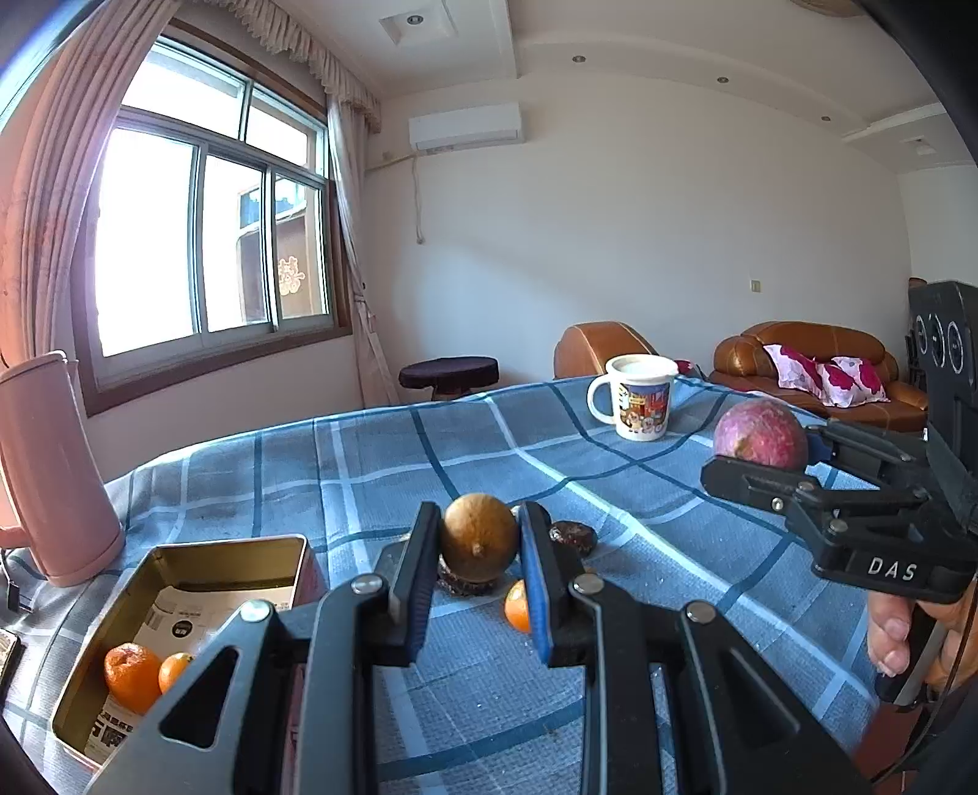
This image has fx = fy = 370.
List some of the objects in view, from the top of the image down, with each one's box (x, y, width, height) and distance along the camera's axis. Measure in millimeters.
1. pink curtain: [328, 96, 72, 311], 1777 mm
2. white air conditioner: [409, 102, 114, 51], 1962 mm
3. brown leather sofa: [554, 321, 102, 58], 1477 mm
4. white printed mug: [587, 353, 91, 89], 430 mm
5. dark purple stool: [399, 357, 100, 44], 2128 mm
6. dark dried date: [549, 520, 49, 38], 251 mm

